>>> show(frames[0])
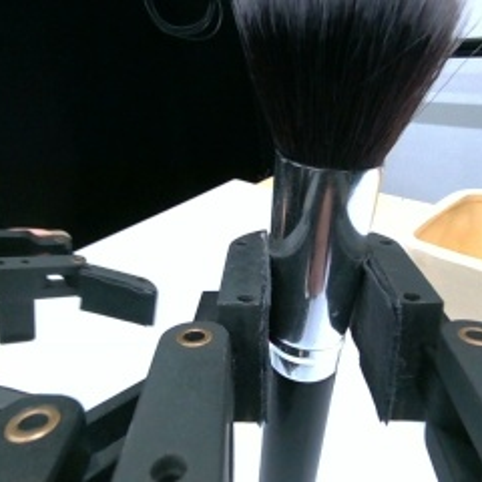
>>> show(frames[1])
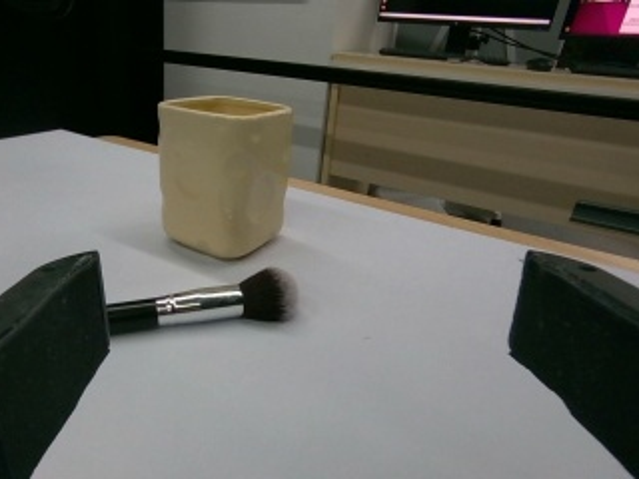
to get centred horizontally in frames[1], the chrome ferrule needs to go right.
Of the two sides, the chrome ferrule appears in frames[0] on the right.
